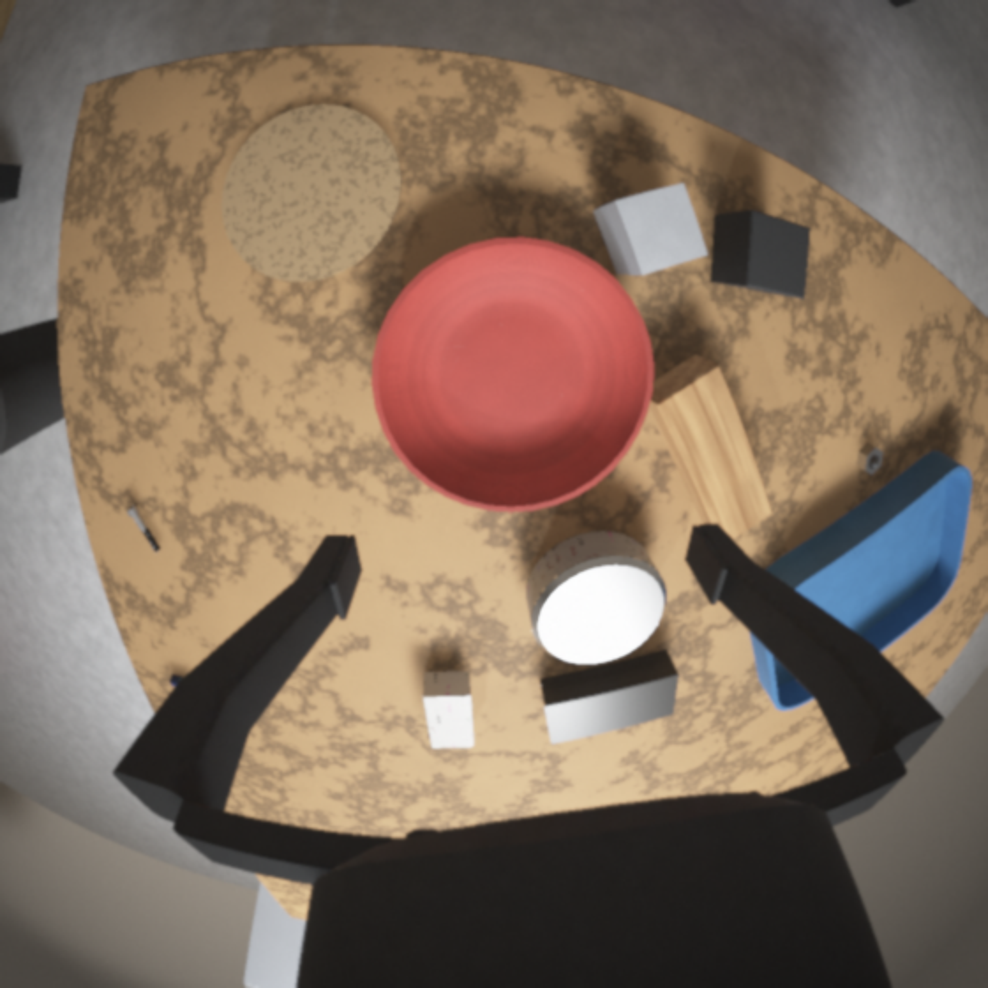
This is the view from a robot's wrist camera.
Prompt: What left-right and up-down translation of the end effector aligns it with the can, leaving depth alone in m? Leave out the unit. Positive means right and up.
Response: 0.051, -0.103

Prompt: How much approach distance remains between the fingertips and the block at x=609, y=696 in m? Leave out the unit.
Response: 0.106

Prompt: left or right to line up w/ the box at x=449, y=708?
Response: left

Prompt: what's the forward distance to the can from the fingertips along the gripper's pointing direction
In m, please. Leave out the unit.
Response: 0.100

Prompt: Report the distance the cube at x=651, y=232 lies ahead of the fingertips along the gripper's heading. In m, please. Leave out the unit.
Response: 0.104

